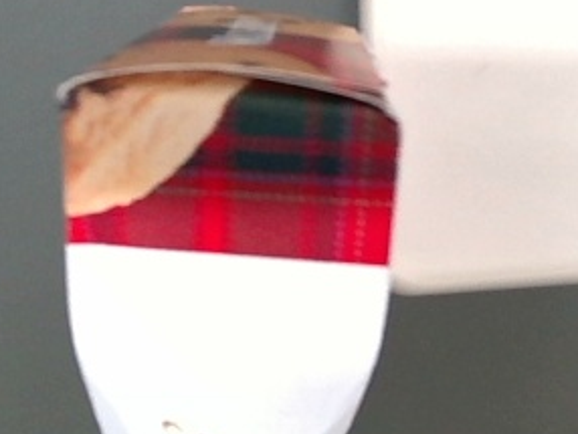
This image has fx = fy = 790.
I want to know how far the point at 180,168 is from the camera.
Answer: 91 mm
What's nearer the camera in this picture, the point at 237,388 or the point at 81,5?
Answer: The point at 237,388
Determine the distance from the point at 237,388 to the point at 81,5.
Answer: 382 mm
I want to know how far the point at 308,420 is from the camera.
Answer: 97 mm
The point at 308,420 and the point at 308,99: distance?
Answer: 39 mm
